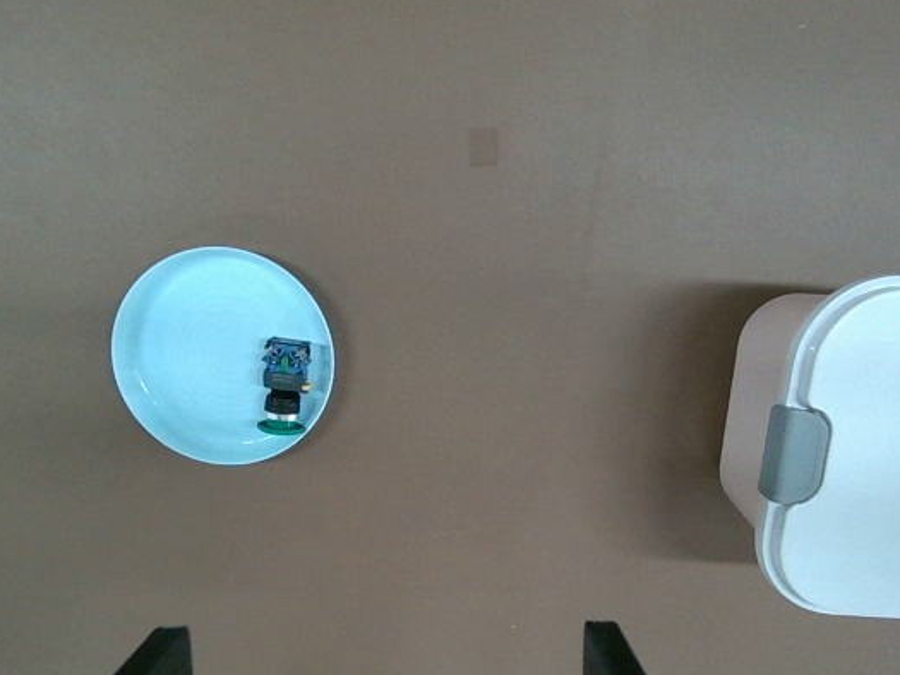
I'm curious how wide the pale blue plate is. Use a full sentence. The width across the pale blue plate works out to 185 millimetres.
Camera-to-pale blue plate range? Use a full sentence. The image puts the pale blue plate at a depth of 561 millimetres.
